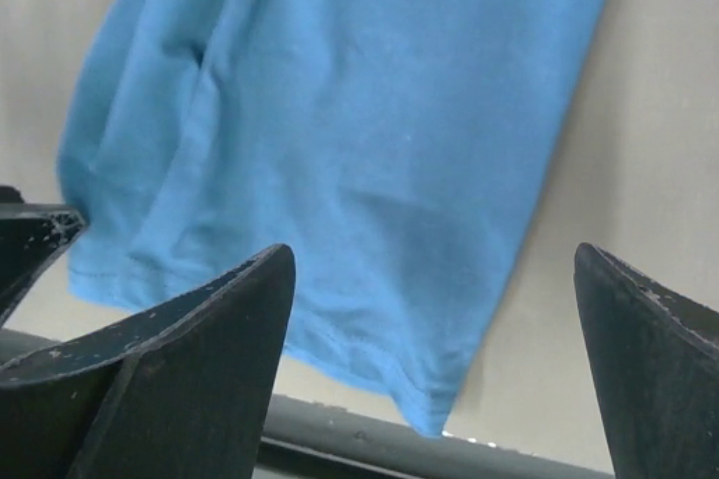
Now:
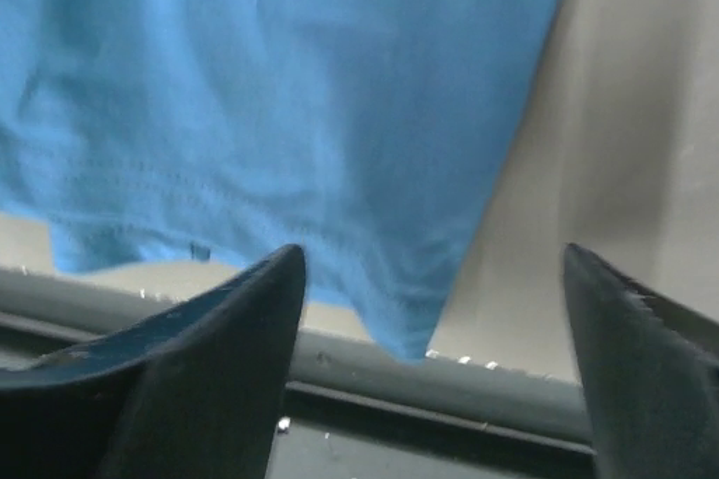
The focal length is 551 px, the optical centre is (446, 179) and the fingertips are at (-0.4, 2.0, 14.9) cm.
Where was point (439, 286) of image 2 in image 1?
[453, 382]
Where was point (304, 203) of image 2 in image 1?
[359, 318]
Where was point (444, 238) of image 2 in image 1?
[459, 349]
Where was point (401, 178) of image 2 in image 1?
[431, 305]
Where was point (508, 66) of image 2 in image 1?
[507, 233]
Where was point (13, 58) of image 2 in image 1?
[176, 217]
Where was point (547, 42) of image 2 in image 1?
[532, 219]
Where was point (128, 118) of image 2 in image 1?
[239, 252]
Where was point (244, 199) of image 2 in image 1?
[314, 312]
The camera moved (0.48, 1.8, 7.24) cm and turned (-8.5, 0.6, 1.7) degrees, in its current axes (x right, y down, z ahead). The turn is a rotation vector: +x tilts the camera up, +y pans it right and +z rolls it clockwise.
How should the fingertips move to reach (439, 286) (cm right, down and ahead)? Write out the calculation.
Same point in image 1: (453, 382)
Lens distortion: small
Without the rotation = (453, 382) rotated by (8.5, -0.6, -1.7) degrees = (452, 293)
Parallax in x = 452 - 439 = 13 px
Pixels from centre = 452 - 446 = 6 px
Depth = (focal length * move right - pixels from centre * move ahead) / parallax = (551 * 0.48 - 6 * 7.24) / 13 = (264.48 - 43.44) / 13 = 221.04 / 13 = 17.0 cm
Right of the camera = (x - centre x) * depth / focal length = (439 - 446) * 17.0 / 551 = -0.2 cm
Down from the camera = (y - centre y) * depth / focal length = (286 - 179) * 17.0 / 551 = 3.3 cm
Offset = (right, down, depth) - fingertips = (-0.2, 3.3, 17.0) - (-0.4, 2.0, 14.9) = (0.2, 1.3, 2.1) cm
Between the fingers? no
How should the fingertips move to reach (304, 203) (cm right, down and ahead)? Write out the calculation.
Same point in image 1: (359, 318)
Lens distortion: small
Without the rotation = (359, 318) rotated by (8.5, -0.6, -1.7) degrees = (358, 236)
Parallax in x = 358 - 304 = 54 px
Pixels from centre = 358 - 446 = -88 px
Depth = (focal length * move right - pixels from centre * move ahead) / parallax = (551 * 0.48 - (-88) * 7.24) / 54 = (264.48 - (-637.12)) / 54 = 901.6 / 54 = 16.7 cm
Right of the camera = (x - centre x) * depth / focal length = (304 - 446) * 16.7 / 551 = -4.3 cm
Down from the camera = (y - centre y) * depth / focal length = (203 - 179) * 16.7 / 551 = 0.7 cm
Offset = (right, down, depth) - fingertips = (-4.3, 0.7, 16.7) - (-0.4, 2.0, 14.9) = (-3.9, -1.3, 1.8) cm
Between the fingers? no
